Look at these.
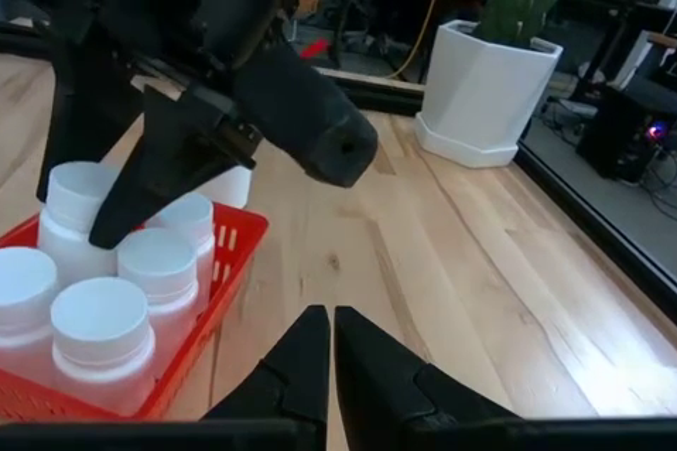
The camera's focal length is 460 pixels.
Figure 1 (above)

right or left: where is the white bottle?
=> left
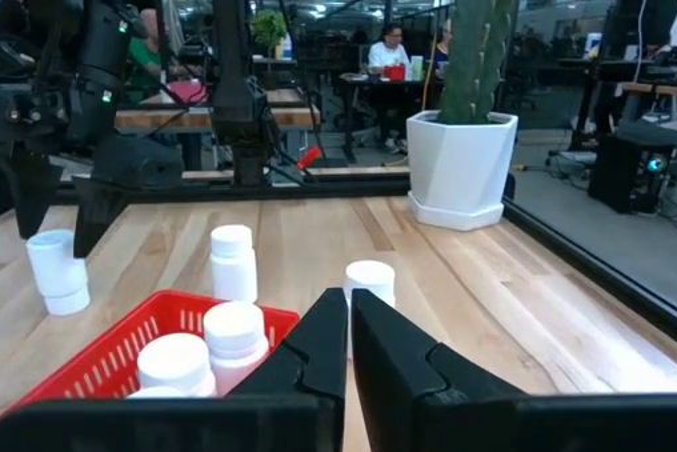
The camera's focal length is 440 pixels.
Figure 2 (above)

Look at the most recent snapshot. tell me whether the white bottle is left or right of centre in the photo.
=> left
